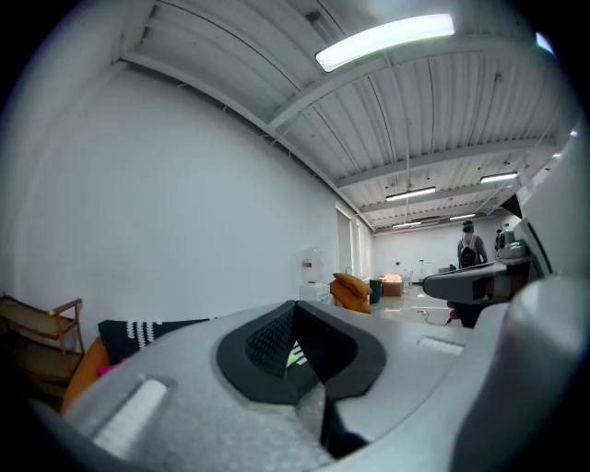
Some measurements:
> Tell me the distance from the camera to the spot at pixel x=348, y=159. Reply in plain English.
The camera's distance to the spot at pixel x=348, y=159 comes out to 6.6 feet.
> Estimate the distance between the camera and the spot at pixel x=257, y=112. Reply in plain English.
The spot at pixel x=257, y=112 sits 3.9 feet from the camera.
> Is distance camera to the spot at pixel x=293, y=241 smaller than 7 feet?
Yes.
